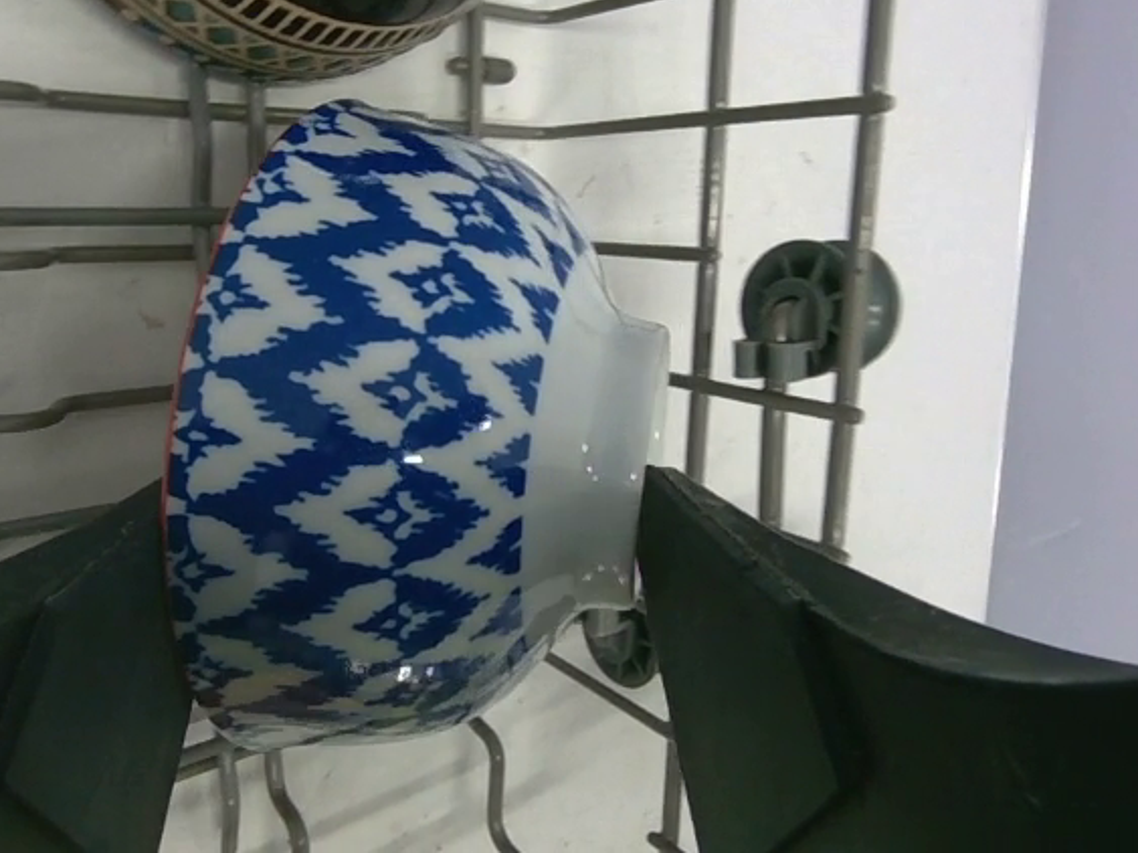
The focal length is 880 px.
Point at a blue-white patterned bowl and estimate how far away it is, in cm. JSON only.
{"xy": [374, 368], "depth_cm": 10.5}
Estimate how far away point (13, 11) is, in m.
0.156
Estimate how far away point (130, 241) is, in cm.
17.5
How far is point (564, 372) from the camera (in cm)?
11.7
